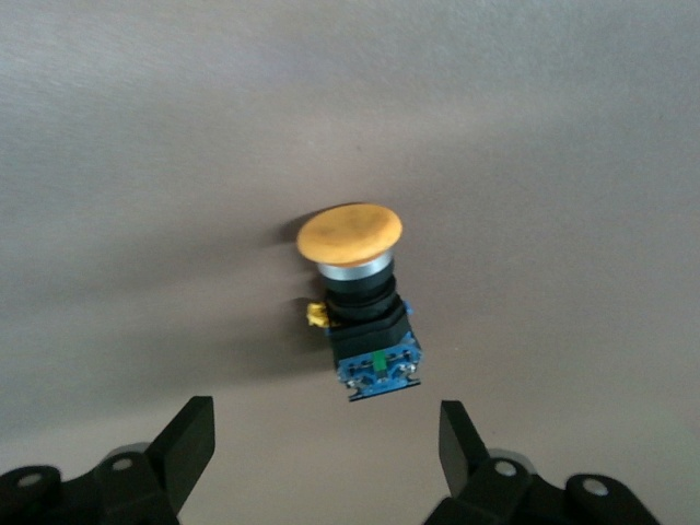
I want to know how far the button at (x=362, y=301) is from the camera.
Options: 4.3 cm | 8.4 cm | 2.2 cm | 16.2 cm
16.2 cm
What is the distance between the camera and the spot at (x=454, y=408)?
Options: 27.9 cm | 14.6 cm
14.6 cm
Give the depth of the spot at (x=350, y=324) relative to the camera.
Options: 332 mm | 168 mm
168 mm
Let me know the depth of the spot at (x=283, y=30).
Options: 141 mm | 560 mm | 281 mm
141 mm
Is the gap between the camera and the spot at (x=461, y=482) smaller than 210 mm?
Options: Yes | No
Yes
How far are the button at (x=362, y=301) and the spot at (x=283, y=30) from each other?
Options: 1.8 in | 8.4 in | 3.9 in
3.9 in
